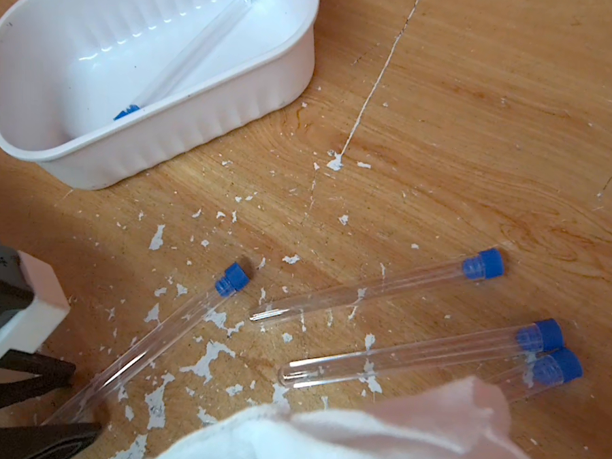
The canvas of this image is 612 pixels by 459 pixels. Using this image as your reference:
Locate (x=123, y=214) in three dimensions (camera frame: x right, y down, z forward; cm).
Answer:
(-14.1, -1.1, 34.8)

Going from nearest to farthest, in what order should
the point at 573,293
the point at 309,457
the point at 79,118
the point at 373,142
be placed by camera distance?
the point at 309,457
the point at 573,293
the point at 373,142
the point at 79,118

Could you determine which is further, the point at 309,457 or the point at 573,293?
the point at 573,293

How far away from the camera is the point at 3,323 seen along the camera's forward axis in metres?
0.192

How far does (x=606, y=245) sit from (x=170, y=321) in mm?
282

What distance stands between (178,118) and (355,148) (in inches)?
5.11

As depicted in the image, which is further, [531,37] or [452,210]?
[531,37]

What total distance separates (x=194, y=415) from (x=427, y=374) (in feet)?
0.469

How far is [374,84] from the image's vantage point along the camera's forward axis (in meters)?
0.366

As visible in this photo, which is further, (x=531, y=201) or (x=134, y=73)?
(x=134, y=73)

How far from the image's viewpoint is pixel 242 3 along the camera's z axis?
416 mm

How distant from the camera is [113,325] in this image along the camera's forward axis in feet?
1.017

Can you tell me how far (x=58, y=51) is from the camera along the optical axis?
15.75 inches

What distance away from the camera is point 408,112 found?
1.151ft

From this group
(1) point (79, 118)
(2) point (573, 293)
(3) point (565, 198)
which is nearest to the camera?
(2) point (573, 293)

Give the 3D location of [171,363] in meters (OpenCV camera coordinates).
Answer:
(-0.088, 0.082, 0.294)

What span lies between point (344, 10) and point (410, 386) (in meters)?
0.298

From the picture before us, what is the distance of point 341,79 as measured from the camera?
37.3 centimetres

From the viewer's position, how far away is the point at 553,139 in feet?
1.065

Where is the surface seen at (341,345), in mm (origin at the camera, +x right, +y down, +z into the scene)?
(21, 68, 284)

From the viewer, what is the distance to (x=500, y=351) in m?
0.267

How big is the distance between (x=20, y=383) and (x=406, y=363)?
0.220 m

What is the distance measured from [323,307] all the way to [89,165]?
0.621 ft
